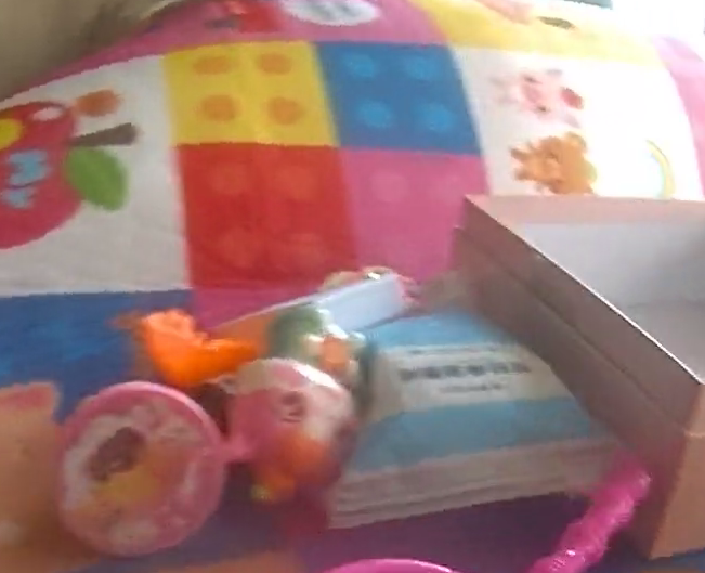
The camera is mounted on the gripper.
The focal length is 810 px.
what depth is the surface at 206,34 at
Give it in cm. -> 53.5 cm.
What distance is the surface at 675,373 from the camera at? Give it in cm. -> 23.8 cm.
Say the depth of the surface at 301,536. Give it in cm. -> 25.8 cm.
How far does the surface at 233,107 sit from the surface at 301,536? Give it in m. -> 0.296 m.
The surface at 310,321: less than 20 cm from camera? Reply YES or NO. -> NO.
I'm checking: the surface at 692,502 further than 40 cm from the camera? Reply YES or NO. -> NO.
